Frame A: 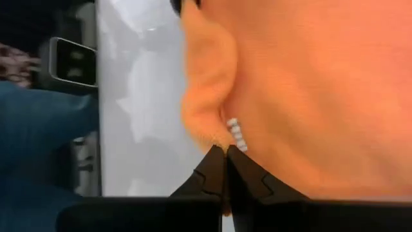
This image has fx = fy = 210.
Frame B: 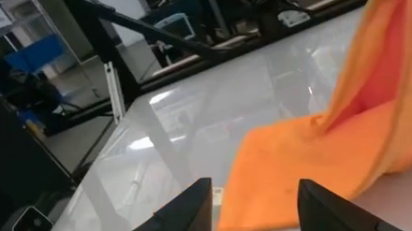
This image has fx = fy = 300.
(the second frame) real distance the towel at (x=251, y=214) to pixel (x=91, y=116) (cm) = 62.0
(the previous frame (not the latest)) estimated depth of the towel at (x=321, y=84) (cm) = 11.7
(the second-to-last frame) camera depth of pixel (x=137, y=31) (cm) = 20.5
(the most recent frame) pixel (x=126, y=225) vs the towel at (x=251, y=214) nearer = towel at (x=251, y=214)
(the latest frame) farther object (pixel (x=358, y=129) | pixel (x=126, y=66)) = pixel (x=126, y=66)
